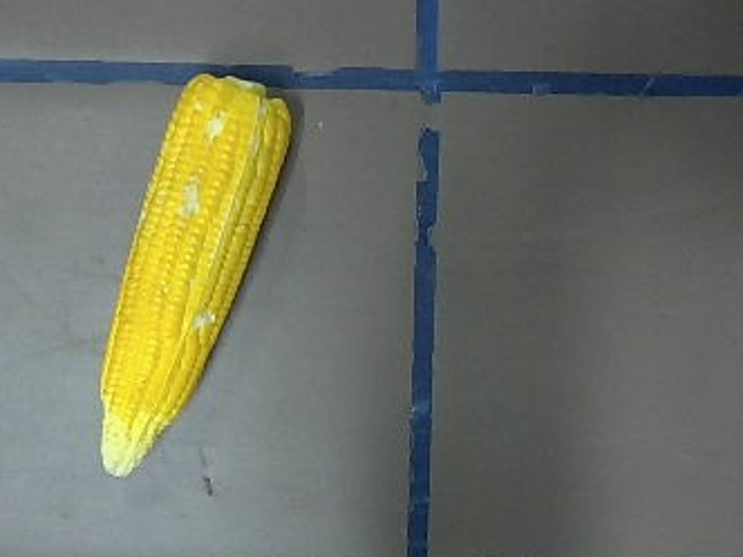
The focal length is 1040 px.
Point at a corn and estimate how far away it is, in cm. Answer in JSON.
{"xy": [229, 133], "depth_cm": 43.7}
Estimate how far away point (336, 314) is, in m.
0.494
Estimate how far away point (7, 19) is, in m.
0.463
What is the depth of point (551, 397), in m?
0.506
